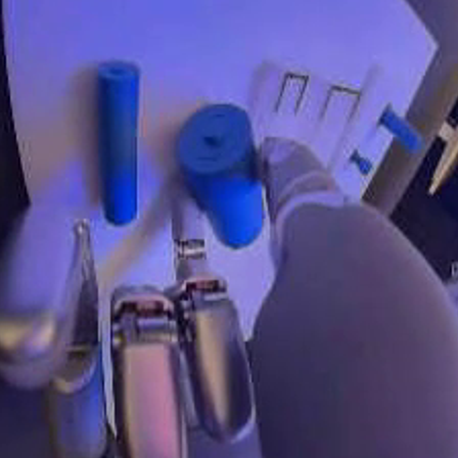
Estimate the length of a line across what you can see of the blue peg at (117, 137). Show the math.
Actual size ~ 5.1 cm
Opposite edges: (117, 62), (117, 225)
Size in pixels = 225 - 62 = 163 px
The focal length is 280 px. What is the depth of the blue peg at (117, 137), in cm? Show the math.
Depth = focal length * actual size / size in pixels = 280 * 5.1 / 163 = 8.8 cm
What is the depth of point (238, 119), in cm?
11.8
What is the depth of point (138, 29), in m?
0.077
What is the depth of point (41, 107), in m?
0.068
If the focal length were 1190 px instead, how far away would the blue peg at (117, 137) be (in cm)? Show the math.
Depth = focal length * actual size / size in pixels = 1190 * 5.1 / 163 = 37.2 cm
